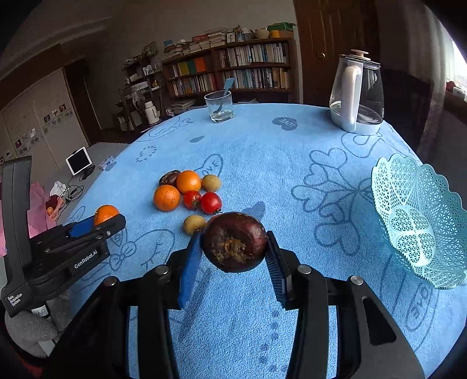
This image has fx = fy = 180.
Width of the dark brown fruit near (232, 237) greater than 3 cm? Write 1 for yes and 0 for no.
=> 1
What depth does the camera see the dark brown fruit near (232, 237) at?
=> 10.6 cm
